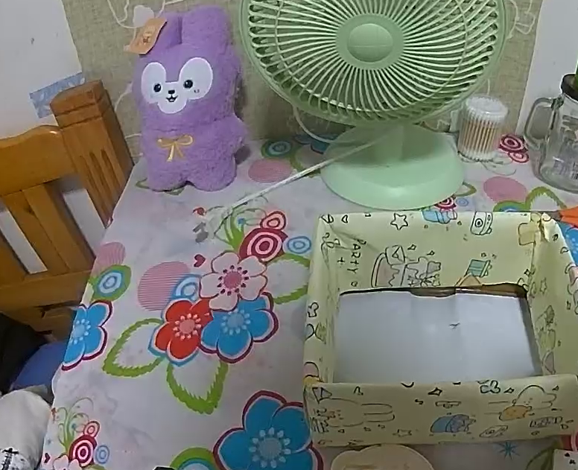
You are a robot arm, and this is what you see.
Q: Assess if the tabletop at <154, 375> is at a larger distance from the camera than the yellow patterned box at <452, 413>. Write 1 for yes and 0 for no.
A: 1
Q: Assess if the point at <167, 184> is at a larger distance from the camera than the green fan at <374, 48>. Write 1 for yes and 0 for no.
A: 1
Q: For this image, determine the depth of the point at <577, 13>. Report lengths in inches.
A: 19.1 inches
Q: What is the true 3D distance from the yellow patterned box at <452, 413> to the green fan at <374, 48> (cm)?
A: 27.9 centimetres
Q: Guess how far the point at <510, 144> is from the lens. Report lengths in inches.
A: 23.6 inches
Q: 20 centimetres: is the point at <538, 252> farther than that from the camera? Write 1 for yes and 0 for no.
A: 1
